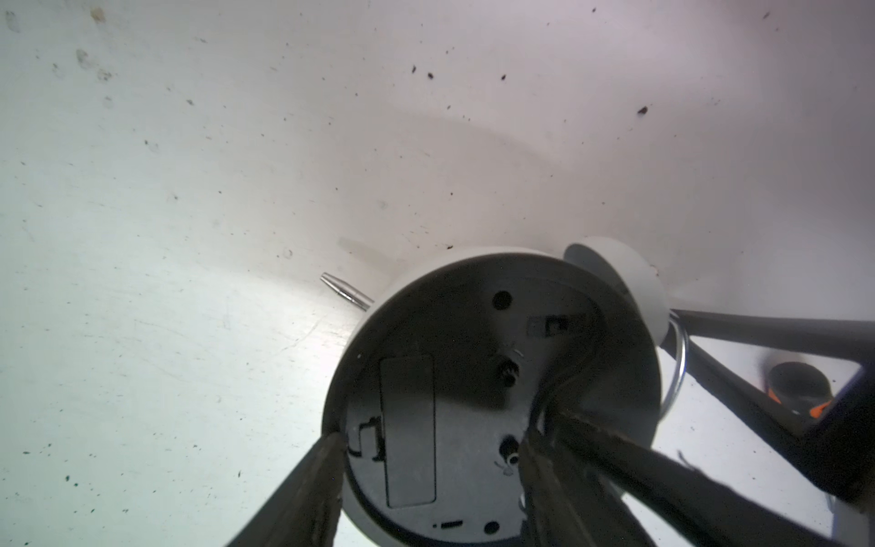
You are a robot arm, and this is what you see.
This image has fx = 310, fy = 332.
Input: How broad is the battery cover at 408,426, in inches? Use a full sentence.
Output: In reality, the battery cover at 408,426 is 0.7 in wide.
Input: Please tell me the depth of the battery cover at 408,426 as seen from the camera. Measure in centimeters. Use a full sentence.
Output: The depth of the battery cover at 408,426 is 9.8 cm.
